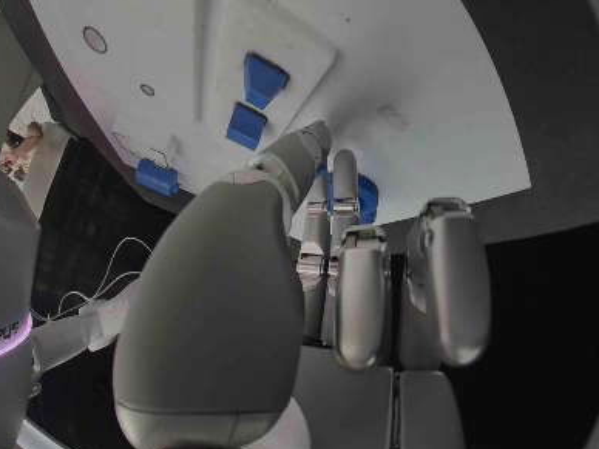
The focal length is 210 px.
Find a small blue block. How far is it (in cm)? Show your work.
Pixel: (263, 82)
Opposite edges: (250, 102), (269, 63)
Size in pixels = √((269 - 250)² + (102 - 63)²) = 43 px
Physical size ≈ 1.9 cm
Depth = focal length · physical size / size in pixels = 210 · 1.9 / 43 = 9.3 cm
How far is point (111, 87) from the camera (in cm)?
13.6
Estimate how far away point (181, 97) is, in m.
0.133
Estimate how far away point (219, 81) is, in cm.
11.0
